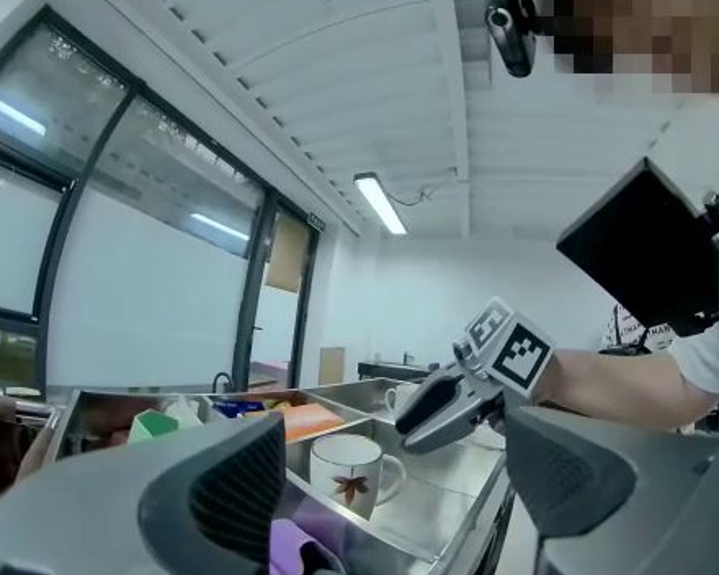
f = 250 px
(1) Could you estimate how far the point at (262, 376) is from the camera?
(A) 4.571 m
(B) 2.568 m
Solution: (B) 2.568 m
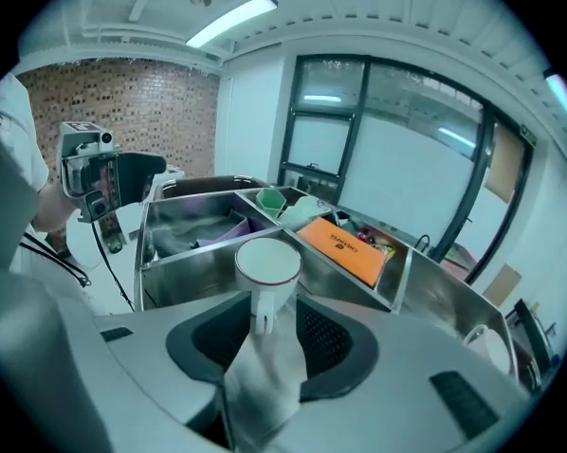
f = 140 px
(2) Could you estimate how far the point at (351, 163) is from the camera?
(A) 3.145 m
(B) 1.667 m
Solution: (B) 1.667 m
